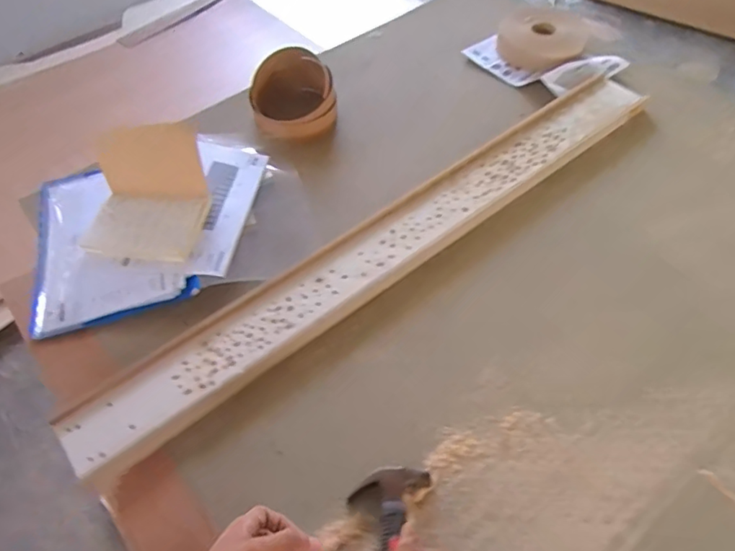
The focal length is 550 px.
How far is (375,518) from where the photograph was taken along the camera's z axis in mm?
651

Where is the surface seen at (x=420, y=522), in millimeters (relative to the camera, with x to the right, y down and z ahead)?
(63, 294, 653)

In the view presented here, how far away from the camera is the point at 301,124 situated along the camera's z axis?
104.9 cm

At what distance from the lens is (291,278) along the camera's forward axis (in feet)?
2.756

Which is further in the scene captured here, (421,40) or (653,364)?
(421,40)

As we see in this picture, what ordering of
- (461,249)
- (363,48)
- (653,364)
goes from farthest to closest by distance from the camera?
(363,48) → (461,249) → (653,364)

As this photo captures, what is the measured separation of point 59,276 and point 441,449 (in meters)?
0.659

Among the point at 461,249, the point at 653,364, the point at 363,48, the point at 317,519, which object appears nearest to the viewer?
the point at 317,519

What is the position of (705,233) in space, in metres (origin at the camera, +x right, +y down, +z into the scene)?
(0.538, -0.067, 0.895)

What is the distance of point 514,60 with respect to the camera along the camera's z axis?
117.7 centimetres

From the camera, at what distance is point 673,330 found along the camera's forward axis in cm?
78.5

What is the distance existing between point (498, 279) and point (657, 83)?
59.8cm

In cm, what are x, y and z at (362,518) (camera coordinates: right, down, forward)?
(-0.7, 28.9, 65.1)

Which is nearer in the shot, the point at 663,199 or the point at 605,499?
the point at 605,499

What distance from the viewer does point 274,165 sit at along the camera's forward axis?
40.26 inches

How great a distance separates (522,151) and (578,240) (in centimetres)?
20.7

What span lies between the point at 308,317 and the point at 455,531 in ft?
1.132

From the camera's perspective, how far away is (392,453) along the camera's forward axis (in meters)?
0.706

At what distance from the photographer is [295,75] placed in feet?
3.431

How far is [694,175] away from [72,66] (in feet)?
7.510

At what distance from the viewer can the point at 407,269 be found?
0.861 metres

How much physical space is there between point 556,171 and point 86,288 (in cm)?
81.0

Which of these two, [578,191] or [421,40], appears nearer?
[578,191]
